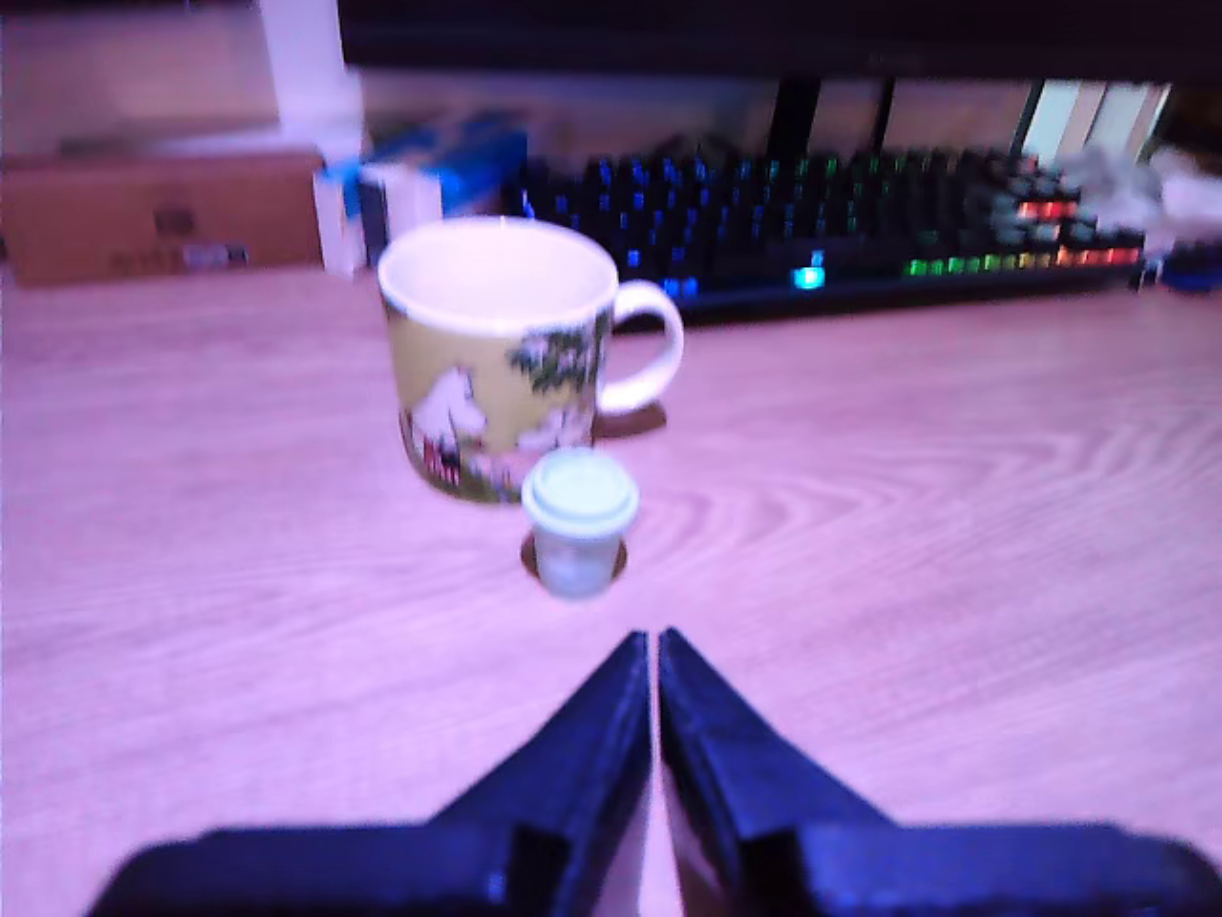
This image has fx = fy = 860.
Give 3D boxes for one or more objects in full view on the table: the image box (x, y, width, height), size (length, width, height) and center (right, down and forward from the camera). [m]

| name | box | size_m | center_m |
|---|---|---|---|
| miniature white cup | [521, 447, 119, 151] | [0.034, 0.033, 0.040] | [-0.010, 0.025, 0.280] |

